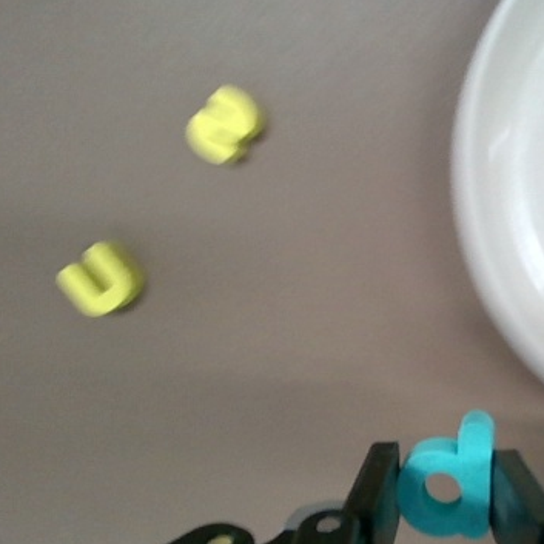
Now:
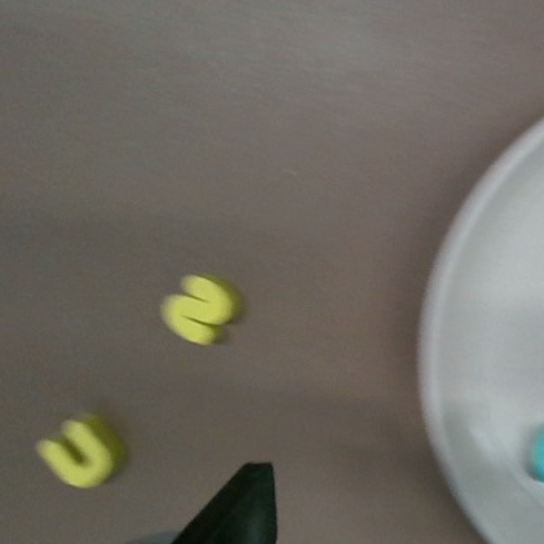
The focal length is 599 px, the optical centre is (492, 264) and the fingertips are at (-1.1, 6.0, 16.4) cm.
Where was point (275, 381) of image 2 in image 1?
[299, 203]
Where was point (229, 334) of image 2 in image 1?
[253, 153]
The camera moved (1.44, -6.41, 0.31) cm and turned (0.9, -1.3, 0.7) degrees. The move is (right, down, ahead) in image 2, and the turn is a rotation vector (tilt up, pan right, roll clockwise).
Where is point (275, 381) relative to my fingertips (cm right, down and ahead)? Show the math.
Match in image 1: (299, 203)
Lens distortion: small
Corrected for the turn = (299, 203) rotated by (-0.9, 1.3, -0.7) degrees = (313, 215)
Disparity in y = 215 − 381 = -166 px
Pixels from centre = 215 − 264 = -49 px
Depth = (focal length × move down − pixels from centre × move ahead) / disparity = (599 × (-6.41) − (-49) × 0.31) / (-166) = (-3839.59 − (-15.19)) / (-166) = -3824.4 / (-166) = 23.0 cm
Right of the camera = (x − centre x) × depth / focal length = (275 − 492) × 23.0 / 599 = -8.3 cm
Down from the camera = (y − centre y) × depth / focal length = (381 − 264) × 23.0 / 599 = 4.5 cm
From the fingertips = (right, down, depth) − fingertips = (-8.3, 4.5, 23.0) − (-1.1, 6.0, 16.4) = (-7.2, -1.5, 6.6) cm
Would the fingertips close on that exact spot? no
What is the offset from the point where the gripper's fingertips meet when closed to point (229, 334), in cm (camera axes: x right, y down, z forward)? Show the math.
Match in image 1: (253, 153)
Lens distortion: small
Corrected for the turn = (253, 153) rotated by (-0.9, 1.3, -0.7) degrees = (268, 166)
Disparity in y = 166 − 334 = -168 px
Pixels from centre = 166 − 264 = -98 px
Depth = (focal length × move down − pixels from centre × move ahead) / disparity = (599 × (-6.41) − (-98) × 0.31) / (-168) = (-3839.59 − (-30.38)) / (-168) = -3809.21 / (-168) = 22.7 cm
Right of the camera = (x − centre x) × depth / focal length = (229 − 492) × 22.7 / 599 = -10.0 cm
Down from the camera = (y − centre y) × depth / focal length = (334 − 264) × 22.7 / 599 = 2.7 cm
From the fingertips = (right, down, depth) − fingertips = (-10.0, 2.7, 22.7) − (-1.1, 6.0, 16.4) = (-8.9, -3.3, 6.3) cm
Would the fingertips close on that exact spot? no
